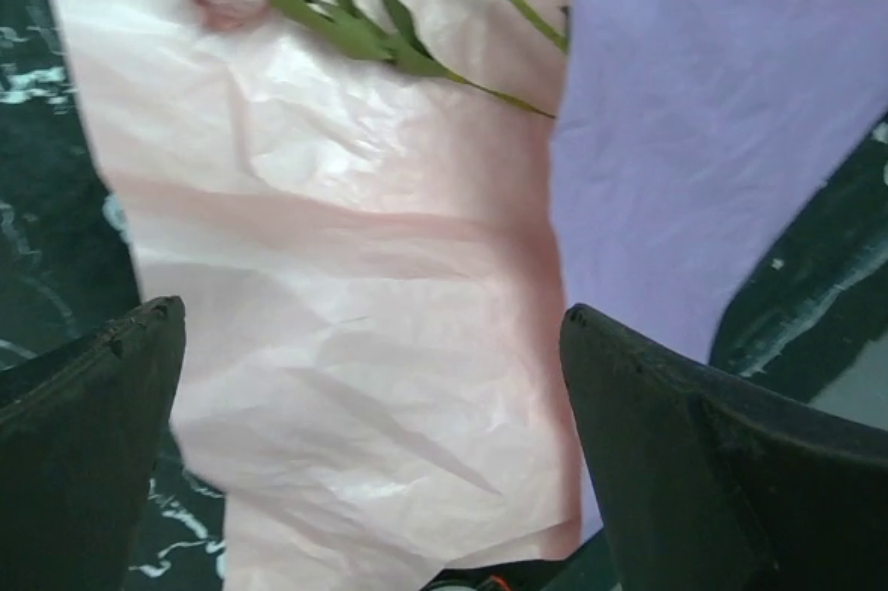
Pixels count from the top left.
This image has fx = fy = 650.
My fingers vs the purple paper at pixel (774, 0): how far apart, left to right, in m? 0.166 meters right to line up with the purple paper at pixel (774, 0).
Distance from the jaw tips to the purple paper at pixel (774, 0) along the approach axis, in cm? Around 16.4 centimeters forward.
